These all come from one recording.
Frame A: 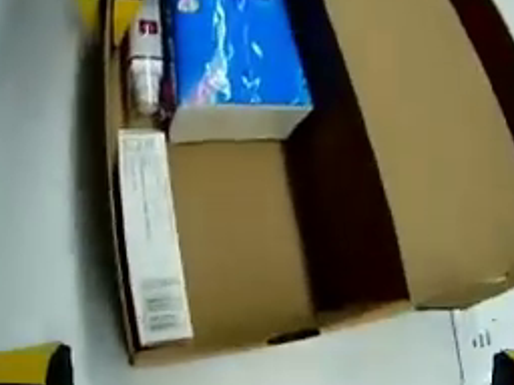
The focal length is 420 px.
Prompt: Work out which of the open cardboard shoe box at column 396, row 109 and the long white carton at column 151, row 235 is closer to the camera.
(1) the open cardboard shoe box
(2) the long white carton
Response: (2) the long white carton

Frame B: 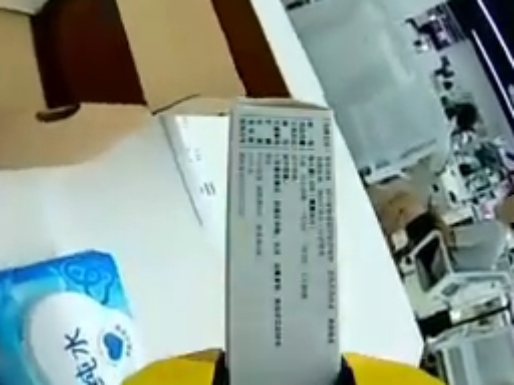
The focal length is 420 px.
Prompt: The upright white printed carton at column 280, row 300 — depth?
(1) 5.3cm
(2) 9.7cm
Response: (2) 9.7cm

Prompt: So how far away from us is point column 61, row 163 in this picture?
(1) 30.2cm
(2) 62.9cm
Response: (1) 30.2cm

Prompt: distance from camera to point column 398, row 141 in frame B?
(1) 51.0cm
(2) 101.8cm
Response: (2) 101.8cm

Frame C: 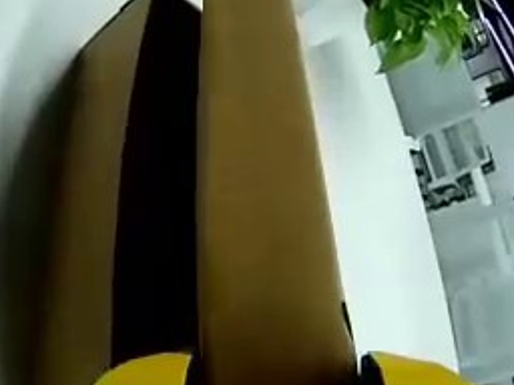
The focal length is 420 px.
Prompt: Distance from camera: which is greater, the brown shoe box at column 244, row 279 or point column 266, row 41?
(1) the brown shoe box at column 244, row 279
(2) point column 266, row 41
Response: (2) point column 266, row 41

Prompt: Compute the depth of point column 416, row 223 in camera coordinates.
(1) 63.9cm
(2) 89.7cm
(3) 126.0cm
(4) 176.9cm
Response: (2) 89.7cm

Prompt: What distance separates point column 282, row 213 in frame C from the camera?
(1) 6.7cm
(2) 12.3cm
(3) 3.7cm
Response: (2) 12.3cm

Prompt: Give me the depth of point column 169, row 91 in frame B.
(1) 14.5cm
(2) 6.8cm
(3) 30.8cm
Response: (3) 30.8cm

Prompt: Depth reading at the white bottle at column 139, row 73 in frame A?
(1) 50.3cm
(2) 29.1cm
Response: (2) 29.1cm

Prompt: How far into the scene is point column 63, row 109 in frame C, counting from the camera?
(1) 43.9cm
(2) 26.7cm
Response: (2) 26.7cm

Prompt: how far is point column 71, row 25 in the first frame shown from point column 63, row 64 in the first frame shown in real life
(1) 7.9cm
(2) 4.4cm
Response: (2) 4.4cm

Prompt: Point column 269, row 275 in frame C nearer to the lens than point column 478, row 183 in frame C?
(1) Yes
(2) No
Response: (1) Yes

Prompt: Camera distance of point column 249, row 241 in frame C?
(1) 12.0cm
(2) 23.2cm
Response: (1) 12.0cm

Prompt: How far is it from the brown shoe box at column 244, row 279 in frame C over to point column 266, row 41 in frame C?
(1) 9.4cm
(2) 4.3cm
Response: (1) 9.4cm

